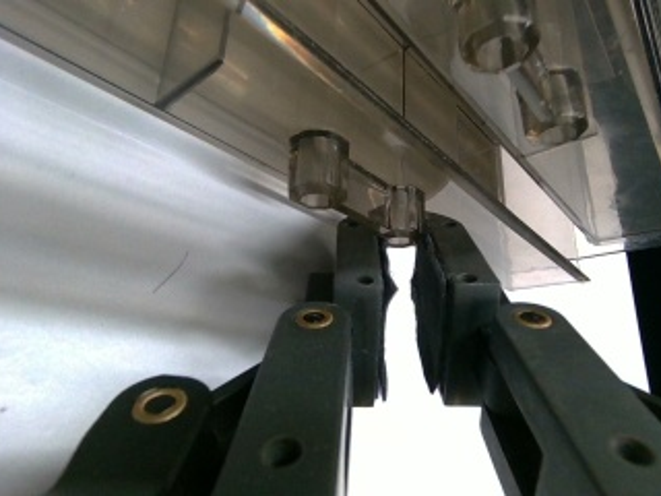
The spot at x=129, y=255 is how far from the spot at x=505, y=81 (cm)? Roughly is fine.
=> roughly 6 cm
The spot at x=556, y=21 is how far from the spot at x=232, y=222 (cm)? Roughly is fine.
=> roughly 6 cm
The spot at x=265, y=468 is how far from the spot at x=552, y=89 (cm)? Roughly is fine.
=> roughly 7 cm
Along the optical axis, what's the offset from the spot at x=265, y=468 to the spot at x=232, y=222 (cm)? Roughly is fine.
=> roughly 4 cm
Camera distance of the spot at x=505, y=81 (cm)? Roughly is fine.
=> roughly 7 cm
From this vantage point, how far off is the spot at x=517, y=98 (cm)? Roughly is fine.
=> roughly 7 cm
